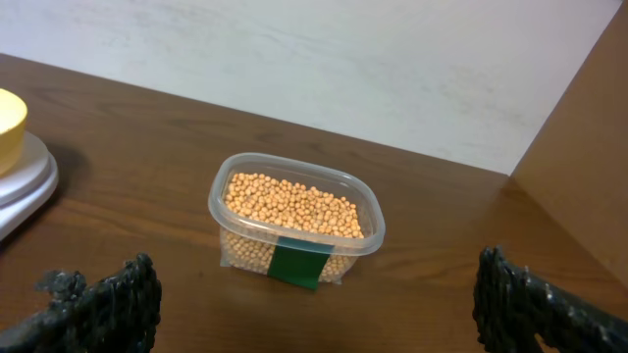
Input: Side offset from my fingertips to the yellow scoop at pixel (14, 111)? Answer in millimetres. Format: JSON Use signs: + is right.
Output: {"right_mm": -258}
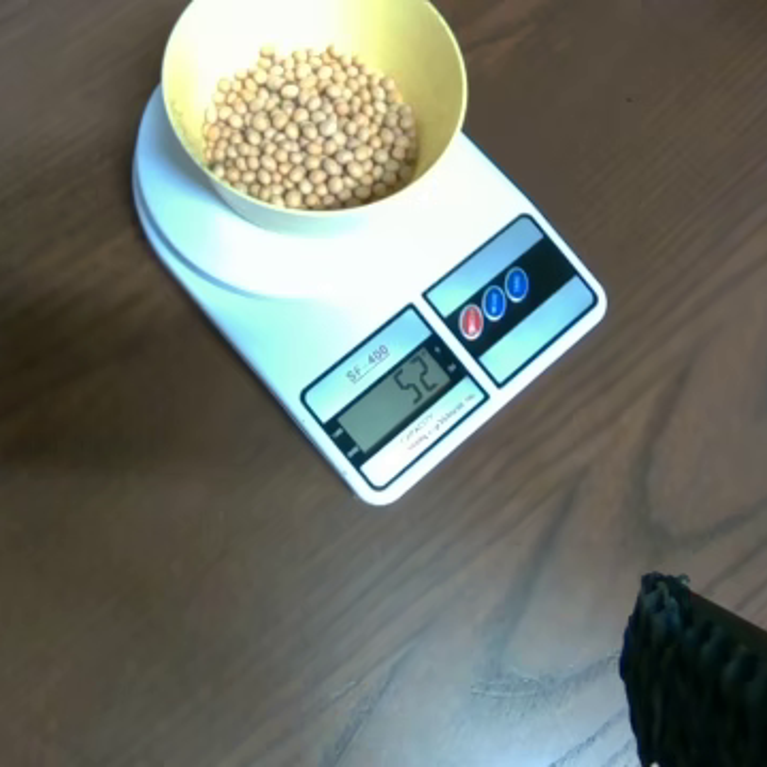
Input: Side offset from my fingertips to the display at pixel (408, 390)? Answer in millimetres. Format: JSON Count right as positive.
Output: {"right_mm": 45}
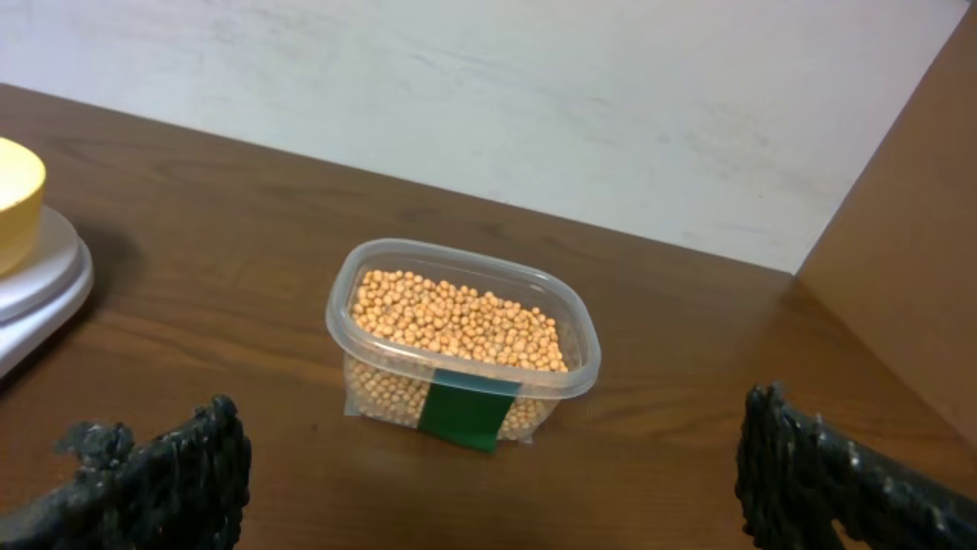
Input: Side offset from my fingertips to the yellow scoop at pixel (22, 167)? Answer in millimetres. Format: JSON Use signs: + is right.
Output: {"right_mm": -261}
